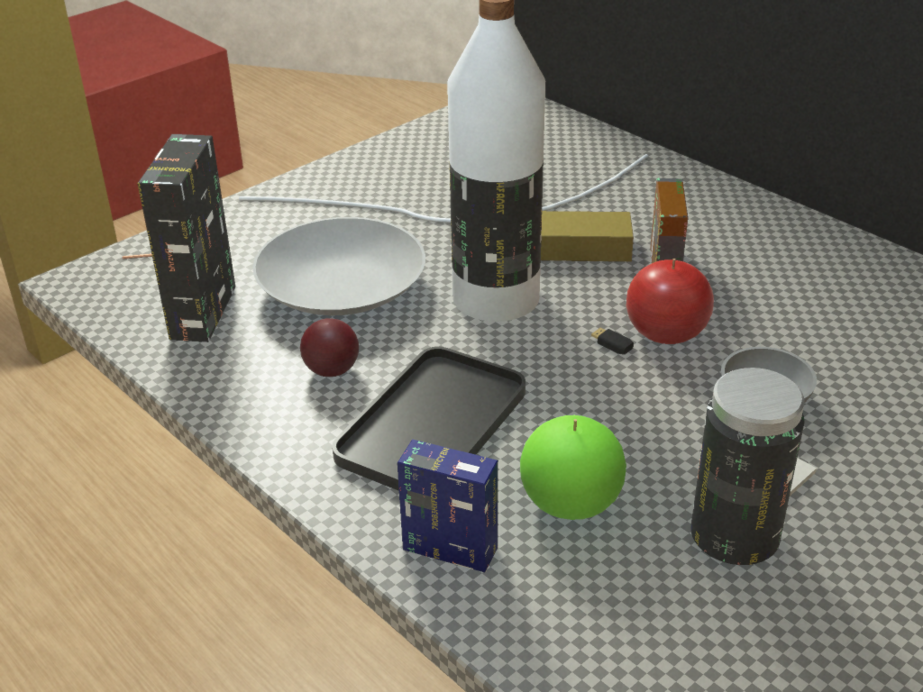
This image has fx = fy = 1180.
the point at (286, 86) or the point at (653, 305) farther away: the point at (286, 86)
lens-to-bowl @ (339, 265) distance: 1.25 m
the point at (404, 104) to the block @ (586, 236) depth separation: 2.47 m
the box @ (669, 221) vs the point at (111, 14) nearer: the box @ (669, 221)
estimated depth of the point at (524, 467): 0.92 m
